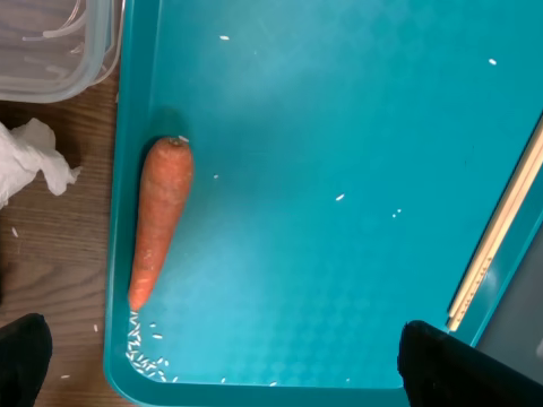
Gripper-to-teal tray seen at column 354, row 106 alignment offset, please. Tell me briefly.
Approximately 8.2 cm right and 2.6 cm up.
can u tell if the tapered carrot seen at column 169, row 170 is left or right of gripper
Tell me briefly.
Left, judging by the image.
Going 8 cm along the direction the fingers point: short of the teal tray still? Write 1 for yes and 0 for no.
1
